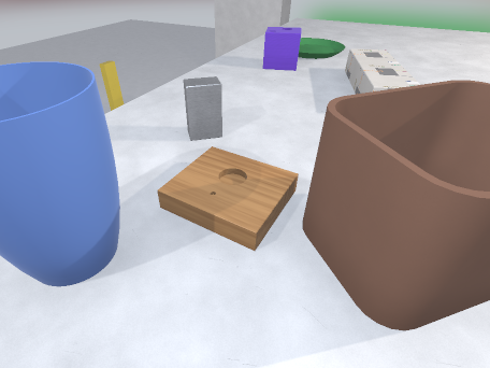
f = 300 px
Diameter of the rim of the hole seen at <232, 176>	2.7 centimeters
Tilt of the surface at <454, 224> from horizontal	90 degrees
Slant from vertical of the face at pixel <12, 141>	0 degrees
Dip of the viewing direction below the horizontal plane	38 degrees
